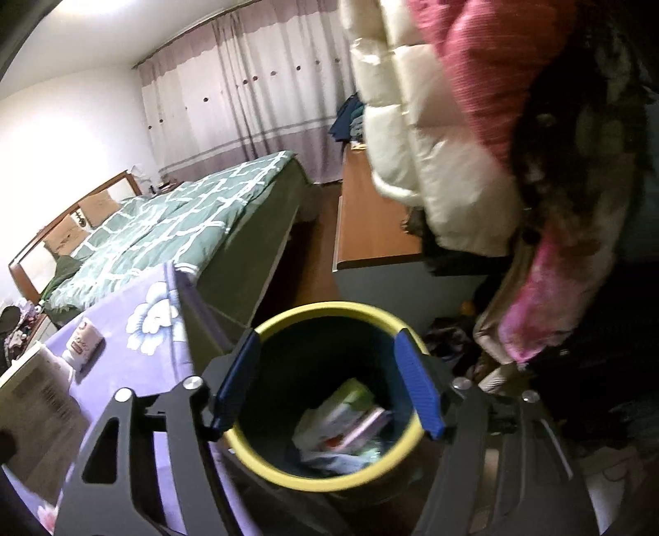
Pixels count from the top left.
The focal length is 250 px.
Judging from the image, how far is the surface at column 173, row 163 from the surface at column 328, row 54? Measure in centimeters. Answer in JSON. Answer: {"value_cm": 235.4}
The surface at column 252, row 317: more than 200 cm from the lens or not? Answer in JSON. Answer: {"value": false}
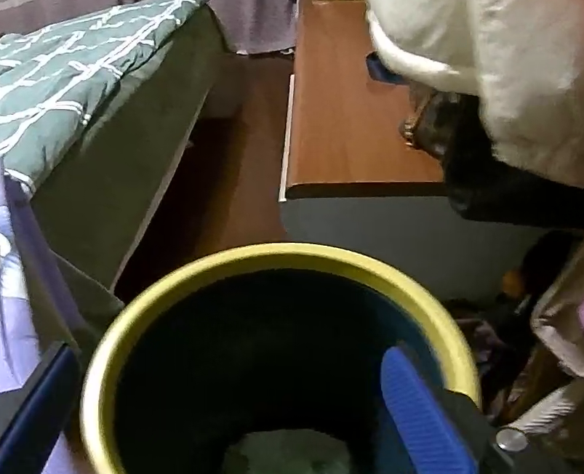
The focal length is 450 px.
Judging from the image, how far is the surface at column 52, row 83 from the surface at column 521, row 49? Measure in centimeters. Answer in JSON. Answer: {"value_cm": 115.5}
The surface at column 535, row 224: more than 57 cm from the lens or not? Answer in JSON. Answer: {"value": false}
